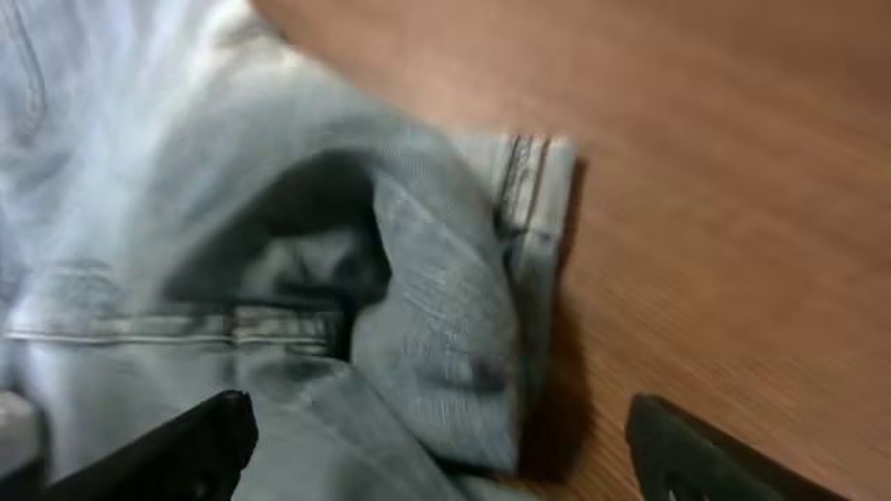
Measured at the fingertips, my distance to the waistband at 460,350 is 4.1 cm.
